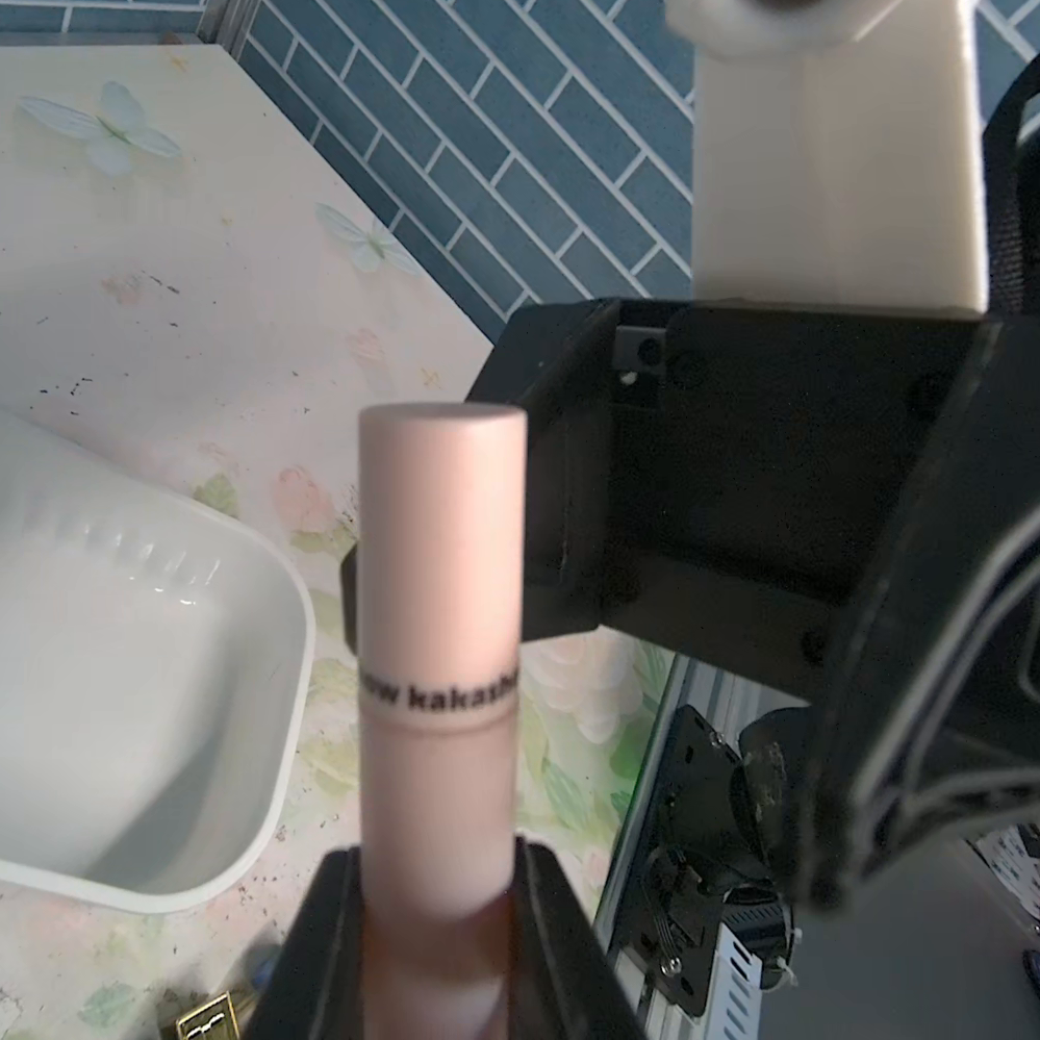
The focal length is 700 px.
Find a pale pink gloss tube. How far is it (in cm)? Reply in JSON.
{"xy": [439, 452], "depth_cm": 6.8}
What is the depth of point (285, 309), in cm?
56.0
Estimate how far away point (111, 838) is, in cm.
31.0
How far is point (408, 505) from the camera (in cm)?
6.9
